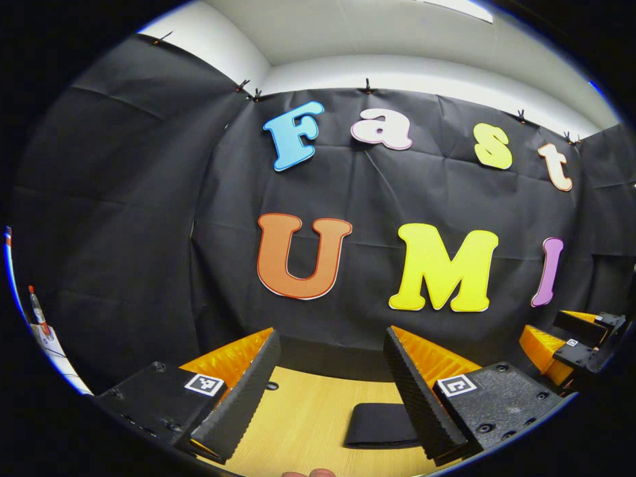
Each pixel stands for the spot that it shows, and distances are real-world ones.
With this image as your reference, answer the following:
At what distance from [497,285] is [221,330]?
0.997 metres

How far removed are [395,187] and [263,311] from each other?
0.629 metres

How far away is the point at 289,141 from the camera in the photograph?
76.5 cm

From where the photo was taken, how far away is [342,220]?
2.205 ft

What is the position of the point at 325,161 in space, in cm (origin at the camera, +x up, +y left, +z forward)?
(30.7, -2.3, 71.8)

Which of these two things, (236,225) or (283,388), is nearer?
(283,388)

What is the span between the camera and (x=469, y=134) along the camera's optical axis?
588 millimetres

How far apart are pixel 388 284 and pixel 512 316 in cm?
48.4

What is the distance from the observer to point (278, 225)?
725mm

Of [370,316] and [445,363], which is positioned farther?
[370,316]

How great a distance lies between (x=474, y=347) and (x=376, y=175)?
28.78 inches

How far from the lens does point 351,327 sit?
59.8 cm

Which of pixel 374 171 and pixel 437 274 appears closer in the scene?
pixel 437 274

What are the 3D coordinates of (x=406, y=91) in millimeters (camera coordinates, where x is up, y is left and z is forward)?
(734, -360, 677)

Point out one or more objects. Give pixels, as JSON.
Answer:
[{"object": "wooden table", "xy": [306, 422]}, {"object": "dark jeans", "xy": [380, 425]}]

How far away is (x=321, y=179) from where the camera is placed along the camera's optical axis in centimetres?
71.5

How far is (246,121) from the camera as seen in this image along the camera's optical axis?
816 millimetres

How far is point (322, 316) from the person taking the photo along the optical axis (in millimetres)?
627
